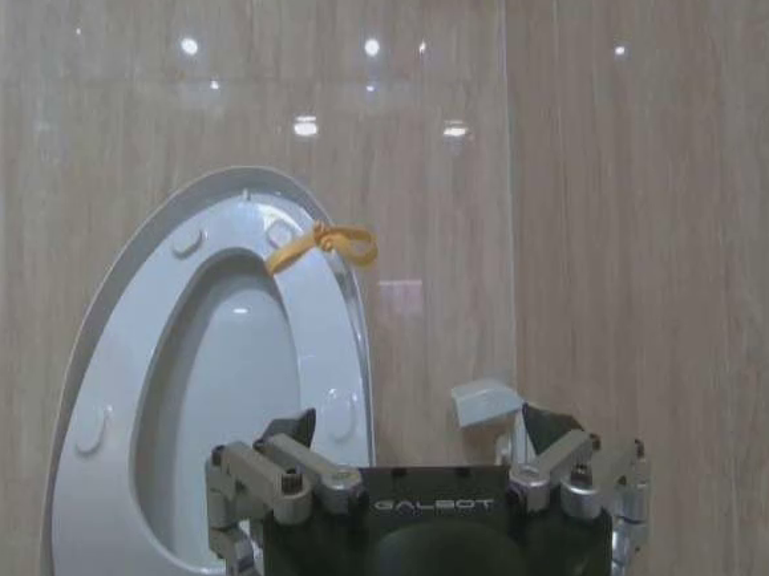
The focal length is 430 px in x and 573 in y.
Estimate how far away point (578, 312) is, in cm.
63.3
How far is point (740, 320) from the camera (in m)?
0.35
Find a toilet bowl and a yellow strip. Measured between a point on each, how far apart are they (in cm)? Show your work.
Toilet bowl: at (202, 348), depth ≈ 60.3 cm
Yellow strip: at (326, 236), depth ≈ 59.7 cm
Offset in the image plane ≈ 21.2 cm
Depth offset = 60.3 - 59.7 = 0.6 cm
Distance = √(offset in the image plane² + depth offset²) = √(21.2² + 0.6²) = 21.2 cm
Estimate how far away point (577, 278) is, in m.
0.64
